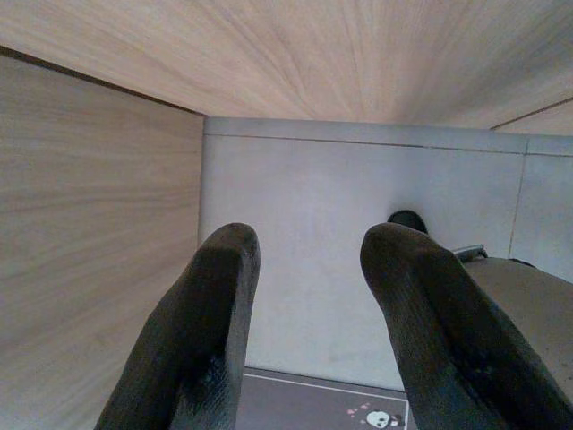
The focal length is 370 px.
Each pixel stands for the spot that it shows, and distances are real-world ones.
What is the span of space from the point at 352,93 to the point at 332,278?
396 millimetres

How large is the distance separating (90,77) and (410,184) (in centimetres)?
50.9

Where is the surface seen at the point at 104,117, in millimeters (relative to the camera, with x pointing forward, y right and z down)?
(447, -229, -119)

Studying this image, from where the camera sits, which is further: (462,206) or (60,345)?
(462,206)

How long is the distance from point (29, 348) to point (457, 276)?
0.467 meters

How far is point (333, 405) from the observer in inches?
29.23

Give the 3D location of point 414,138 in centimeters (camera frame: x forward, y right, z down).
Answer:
(62.8, 21.7, -13.2)

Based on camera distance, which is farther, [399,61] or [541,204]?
[541,204]

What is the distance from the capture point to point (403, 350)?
0.075 meters

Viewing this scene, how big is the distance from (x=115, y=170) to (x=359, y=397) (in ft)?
2.029

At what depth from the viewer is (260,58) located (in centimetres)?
29.1

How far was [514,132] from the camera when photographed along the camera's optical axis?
58.5cm

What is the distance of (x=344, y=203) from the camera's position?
2.209 ft

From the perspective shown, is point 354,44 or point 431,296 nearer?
point 431,296

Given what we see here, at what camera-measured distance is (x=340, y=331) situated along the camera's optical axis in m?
0.713

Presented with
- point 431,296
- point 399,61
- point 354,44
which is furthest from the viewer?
point 399,61

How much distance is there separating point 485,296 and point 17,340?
45.8cm

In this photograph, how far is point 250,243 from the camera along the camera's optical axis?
3.44 inches

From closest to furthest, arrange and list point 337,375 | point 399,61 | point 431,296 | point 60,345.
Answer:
point 431,296 < point 399,61 < point 60,345 < point 337,375

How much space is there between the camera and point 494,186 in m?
0.614

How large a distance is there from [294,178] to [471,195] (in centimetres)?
31.4

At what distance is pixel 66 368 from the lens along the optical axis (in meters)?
0.444

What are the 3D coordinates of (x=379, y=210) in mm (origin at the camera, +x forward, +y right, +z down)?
(661, 165, -6)
